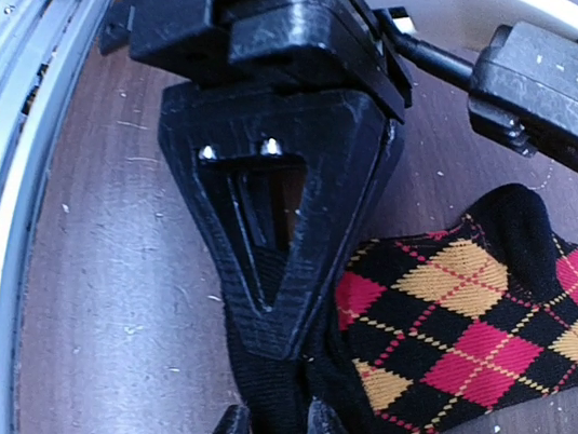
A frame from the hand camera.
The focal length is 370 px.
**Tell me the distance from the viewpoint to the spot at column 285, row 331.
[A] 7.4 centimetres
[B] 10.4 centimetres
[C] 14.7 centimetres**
B

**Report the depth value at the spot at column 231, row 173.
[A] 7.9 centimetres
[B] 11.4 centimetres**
B

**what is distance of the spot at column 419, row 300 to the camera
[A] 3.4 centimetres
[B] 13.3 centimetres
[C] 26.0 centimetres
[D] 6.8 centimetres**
B

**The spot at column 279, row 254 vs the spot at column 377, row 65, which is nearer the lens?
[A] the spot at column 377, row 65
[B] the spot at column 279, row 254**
A

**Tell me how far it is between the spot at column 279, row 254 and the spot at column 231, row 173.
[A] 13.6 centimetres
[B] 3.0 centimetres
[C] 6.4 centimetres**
B

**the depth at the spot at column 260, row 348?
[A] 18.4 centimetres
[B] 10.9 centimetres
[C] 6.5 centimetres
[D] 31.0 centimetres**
B

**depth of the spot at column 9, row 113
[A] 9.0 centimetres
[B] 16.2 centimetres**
B

